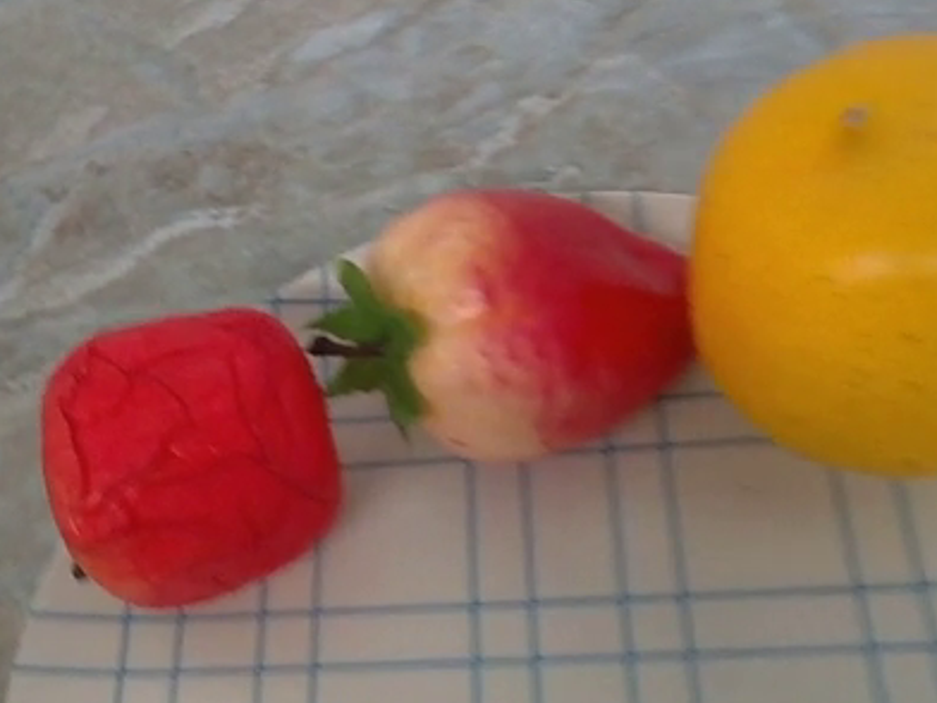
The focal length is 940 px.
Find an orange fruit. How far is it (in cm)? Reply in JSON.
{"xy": [923, 228], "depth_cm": 14.3}
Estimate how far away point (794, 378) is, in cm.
16.1
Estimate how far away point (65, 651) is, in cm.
21.1
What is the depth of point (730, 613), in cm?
19.5
